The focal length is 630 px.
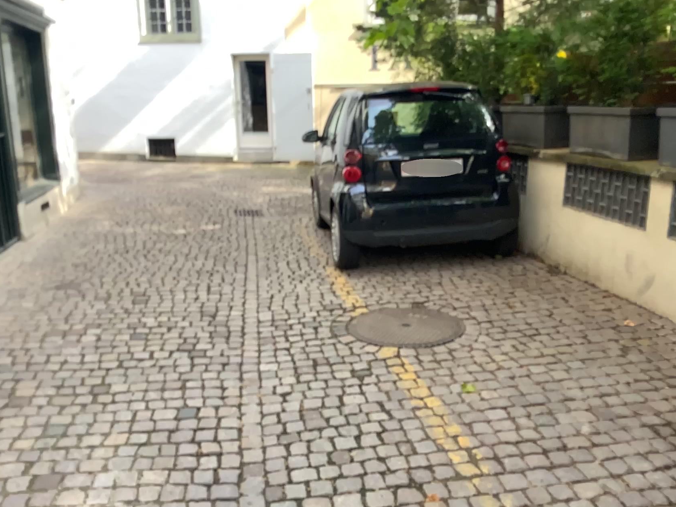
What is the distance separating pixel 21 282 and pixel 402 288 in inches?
114

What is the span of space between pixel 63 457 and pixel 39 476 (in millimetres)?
135

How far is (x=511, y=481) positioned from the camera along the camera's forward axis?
2.33m

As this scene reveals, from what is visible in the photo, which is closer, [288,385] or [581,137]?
[288,385]

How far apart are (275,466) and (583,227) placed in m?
3.25

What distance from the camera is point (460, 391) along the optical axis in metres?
3.05

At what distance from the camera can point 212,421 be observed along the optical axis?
2795 mm

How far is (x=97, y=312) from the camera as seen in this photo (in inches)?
162

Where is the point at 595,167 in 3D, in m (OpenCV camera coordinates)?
(1.84, -0.61, 4.59)

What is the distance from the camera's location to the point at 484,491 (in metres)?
2.28

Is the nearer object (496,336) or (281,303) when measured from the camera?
(496,336)

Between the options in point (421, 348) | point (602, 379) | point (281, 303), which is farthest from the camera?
point (281, 303)

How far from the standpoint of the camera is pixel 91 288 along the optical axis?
15.2 feet

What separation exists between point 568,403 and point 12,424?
2464 mm

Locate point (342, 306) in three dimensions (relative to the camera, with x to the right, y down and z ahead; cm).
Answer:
(3, 36, 431)

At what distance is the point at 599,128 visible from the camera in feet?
15.2

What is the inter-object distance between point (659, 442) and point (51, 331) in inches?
128

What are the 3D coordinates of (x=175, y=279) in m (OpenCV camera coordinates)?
(-1.27, 0.20, 4.92)

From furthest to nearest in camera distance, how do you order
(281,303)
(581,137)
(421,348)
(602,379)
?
(581,137)
(281,303)
(421,348)
(602,379)

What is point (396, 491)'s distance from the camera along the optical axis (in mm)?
2294

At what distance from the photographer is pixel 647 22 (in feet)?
14.2

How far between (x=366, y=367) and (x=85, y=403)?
140 centimetres

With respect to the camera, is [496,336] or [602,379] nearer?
[602,379]
